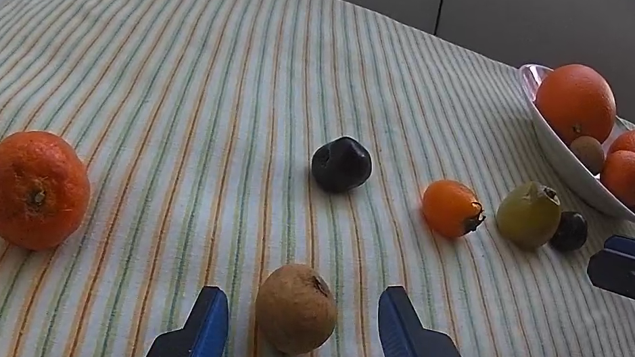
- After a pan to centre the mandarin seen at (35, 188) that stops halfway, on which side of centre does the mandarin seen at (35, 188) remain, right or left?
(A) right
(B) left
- B
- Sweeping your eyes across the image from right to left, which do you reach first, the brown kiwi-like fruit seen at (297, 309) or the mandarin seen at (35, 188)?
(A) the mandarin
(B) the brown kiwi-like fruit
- B
